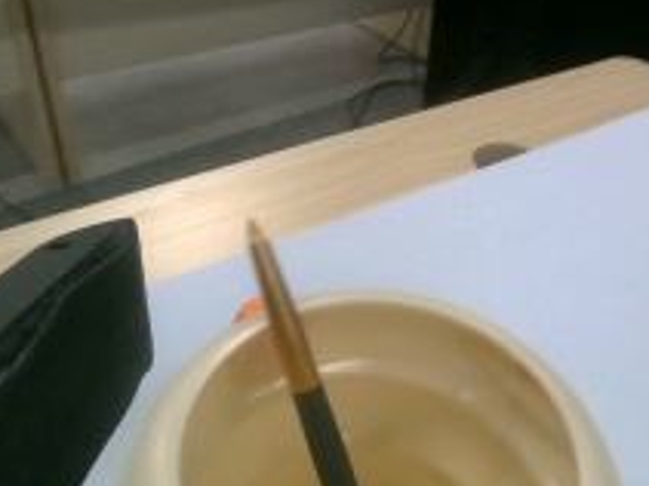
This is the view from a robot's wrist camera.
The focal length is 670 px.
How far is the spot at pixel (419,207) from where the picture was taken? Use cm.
36 centimetres
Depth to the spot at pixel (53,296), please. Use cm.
8 centimetres
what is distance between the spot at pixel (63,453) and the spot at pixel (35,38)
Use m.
1.37 metres
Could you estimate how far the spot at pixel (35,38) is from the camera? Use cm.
128 centimetres
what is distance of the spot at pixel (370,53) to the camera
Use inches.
78 inches
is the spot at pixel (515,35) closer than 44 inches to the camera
no
